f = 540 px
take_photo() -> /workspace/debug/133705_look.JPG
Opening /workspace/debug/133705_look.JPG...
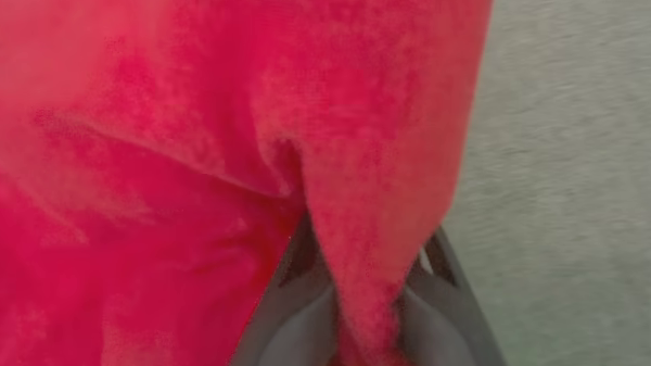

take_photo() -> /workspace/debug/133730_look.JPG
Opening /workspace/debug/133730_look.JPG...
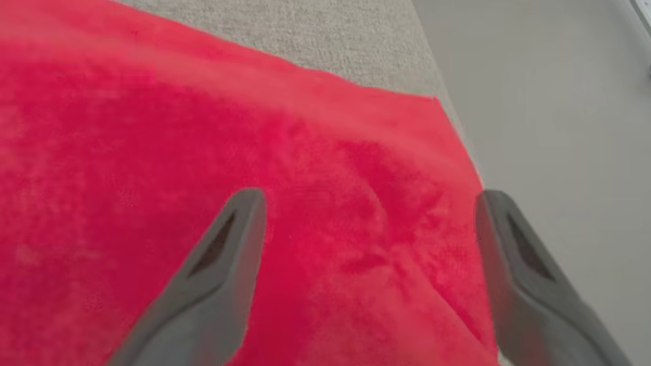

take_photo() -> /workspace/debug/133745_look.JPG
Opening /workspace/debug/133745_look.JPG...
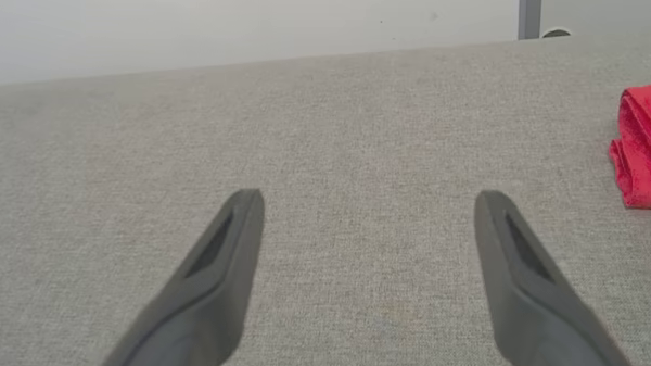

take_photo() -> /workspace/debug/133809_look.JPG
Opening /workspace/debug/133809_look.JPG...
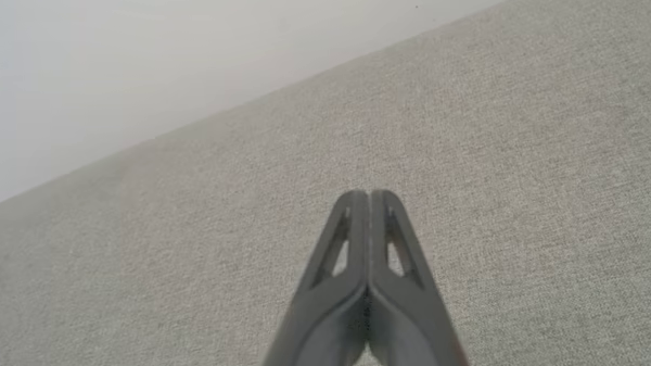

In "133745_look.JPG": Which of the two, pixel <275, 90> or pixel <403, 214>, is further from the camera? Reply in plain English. Seen from the camera, of pixel <275, 90> and pixel <403, 214> the further one is pixel <275, 90>.
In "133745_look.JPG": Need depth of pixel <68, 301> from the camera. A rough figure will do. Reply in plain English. The camera depth at pixel <68, 301> is 11 inches.
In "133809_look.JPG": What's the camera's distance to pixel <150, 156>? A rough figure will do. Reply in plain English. Pixel <150, 156> sits 19 inches from the camera.
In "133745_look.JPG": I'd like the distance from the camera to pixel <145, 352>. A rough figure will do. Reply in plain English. The distance between the camera and pixel <145, 352> comes out to 3 inches.
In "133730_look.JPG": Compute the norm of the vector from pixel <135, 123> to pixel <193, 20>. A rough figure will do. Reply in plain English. From pixel <135, 123> to pixel <193, 20> it is 3 inches.
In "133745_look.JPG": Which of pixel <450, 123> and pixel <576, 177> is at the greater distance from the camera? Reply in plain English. Seen from the camera, of pixel <450, 123> and pixel <576, 177> the further one is pixel <450, 123>.
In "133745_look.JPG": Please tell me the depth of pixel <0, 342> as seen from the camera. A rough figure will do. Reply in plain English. The z-distance from the camera to pixel <0, 342> is 11 inches.
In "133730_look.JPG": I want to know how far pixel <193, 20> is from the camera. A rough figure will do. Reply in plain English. The range from the camera to pixel <193, 20> is 9 inches.
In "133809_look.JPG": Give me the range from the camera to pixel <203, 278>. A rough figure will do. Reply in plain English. The distance between the lens and pixel <203, 278> is 12 inches.
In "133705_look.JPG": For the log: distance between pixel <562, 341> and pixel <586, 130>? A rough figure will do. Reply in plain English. The real-world distance between pixel <562, 341> and pixel <586, 130> is approximately 3 inches.
